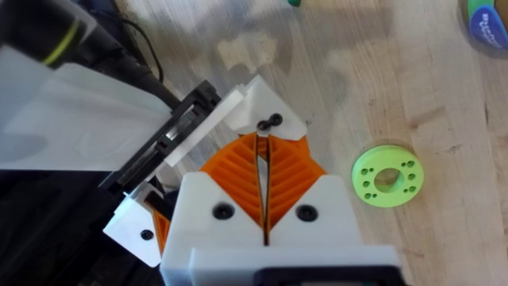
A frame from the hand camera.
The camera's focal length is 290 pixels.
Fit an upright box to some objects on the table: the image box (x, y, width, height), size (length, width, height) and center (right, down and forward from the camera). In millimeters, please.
1. green plastic ring: [352, 145, 72, 62]; [90, 86, 20]; [177, 43, 390] mm

